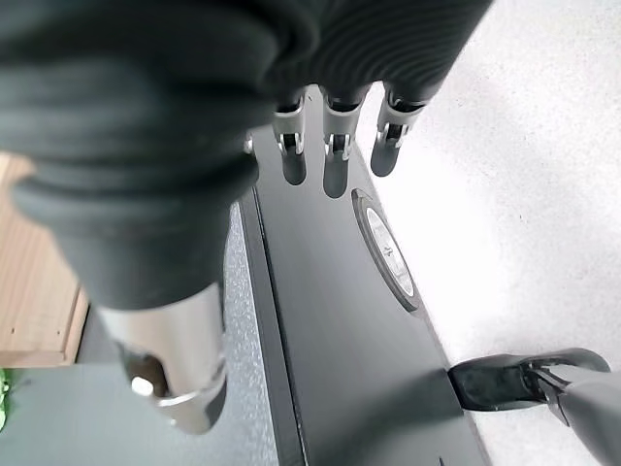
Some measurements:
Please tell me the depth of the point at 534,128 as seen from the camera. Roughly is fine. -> 53 cm.
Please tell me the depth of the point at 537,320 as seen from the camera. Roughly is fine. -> 47 cm.
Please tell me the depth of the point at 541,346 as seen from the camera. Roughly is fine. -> 46 cm.
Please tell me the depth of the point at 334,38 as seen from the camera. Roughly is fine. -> 6 cm.
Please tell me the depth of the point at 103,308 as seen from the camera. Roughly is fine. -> 6 cm.
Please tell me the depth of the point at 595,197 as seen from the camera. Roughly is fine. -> 46 cm.
